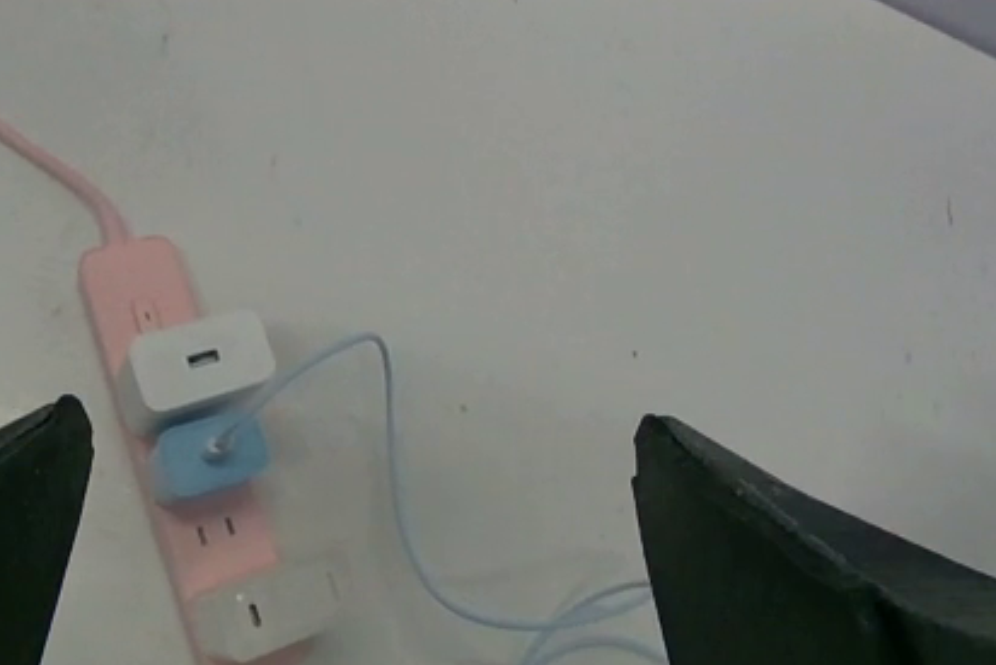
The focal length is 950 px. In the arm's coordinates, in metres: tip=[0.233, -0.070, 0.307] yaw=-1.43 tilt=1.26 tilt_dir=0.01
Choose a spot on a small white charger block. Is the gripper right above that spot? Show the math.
Small white charger block: at (184, 371)
Going straight down, the gripper lands at: (122, 574)
Gap right in the picture ≈ 0.006 m
Gap up in the picture ≈ 0.071 m
Picture right, in the arm's axes = (cos(yaw), sin(yaw)) = (cos(-1.43), sin(-1.43)) = (0.140, -0.990)
Picture up, in the arm's axes = (-sin(yaw), cos(yaw)) = (0.990, 0.140)
Move = gap right · picture right + gap up · picture up = 0.006 · (0.140, -0.990) + 0.071 · (0.990, 0.140) = (0.071, 0.004) m
Target = tip + move = (0.233, -0.070) + (0.071, 0.004) = (0.304, -0.066) m
Distance to move = √(0.071² + 0.004²) = 0.071 m
Lined up (within 0.02 m)? 0.071 ≥ 0.02, so no
